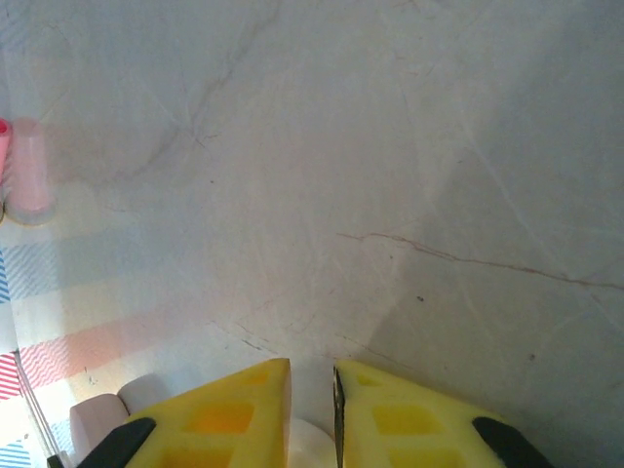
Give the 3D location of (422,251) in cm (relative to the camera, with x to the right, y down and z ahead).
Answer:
(2.2, 0.3, 7.5)

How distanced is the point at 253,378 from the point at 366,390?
0.023 m

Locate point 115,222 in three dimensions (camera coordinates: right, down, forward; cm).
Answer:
(-9.5, -0.6, 18.9)

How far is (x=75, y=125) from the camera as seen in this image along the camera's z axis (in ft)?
0.681

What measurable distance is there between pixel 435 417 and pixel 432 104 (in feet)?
0.180

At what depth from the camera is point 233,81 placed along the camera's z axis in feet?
0.350

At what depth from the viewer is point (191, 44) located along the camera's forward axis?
118mm

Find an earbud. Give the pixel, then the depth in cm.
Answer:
(311, 446), 10.9 cm

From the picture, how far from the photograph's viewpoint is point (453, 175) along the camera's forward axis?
0.223ft

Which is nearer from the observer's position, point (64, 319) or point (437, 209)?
point (437, 209)

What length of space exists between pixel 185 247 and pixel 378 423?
0.099 metres

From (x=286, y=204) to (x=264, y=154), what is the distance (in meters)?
0.015

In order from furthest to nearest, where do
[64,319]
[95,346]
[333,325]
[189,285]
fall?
[64,319] > [95,346] > [189,285] > [333,325]

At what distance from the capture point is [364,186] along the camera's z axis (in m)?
0.082

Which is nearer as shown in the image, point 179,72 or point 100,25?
point 179,72

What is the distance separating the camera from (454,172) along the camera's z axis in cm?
6.8

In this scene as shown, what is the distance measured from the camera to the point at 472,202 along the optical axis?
2.62 inches

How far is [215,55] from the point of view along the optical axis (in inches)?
4.33
